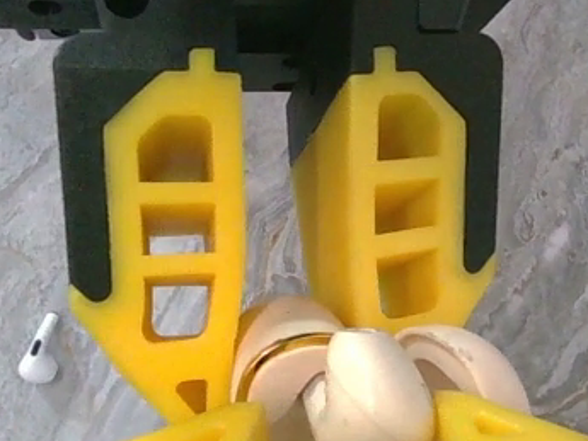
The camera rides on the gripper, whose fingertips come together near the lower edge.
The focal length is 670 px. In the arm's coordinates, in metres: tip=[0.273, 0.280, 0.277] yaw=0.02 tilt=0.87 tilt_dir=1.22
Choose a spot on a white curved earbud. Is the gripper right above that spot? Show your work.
White curved earbud: pixel (368, 406)
Where the gripper would land: (347, 429)
Error right in the image ≈ 0.000 m
Error up in the image ≈ 0.003 m
Image right, in the arm's axes = (cos(yaw), sin(yaw)) = (cos(0.02), sin(0.02)) = (1.000, 0.020)
Image up, in the arm's axes = (-sin(yaw), cos(yaw)) = (-0.020, 1.000)
Move = error right * image right + error up * image up = 0.000 * (1.000, 0.020) + 0.003 * (-0.020, 1.000) = (0.000, 0.003) m
New position = tip + move = (0.273, 0.280) + (0.000, 0.003) = (0.273, 0.283) m
Length of the move = sqrt(0.000^2 + 0.003^2) = 0.003 m
Lined up (within 0.02 m)? 0.003 < 0.02, so yes
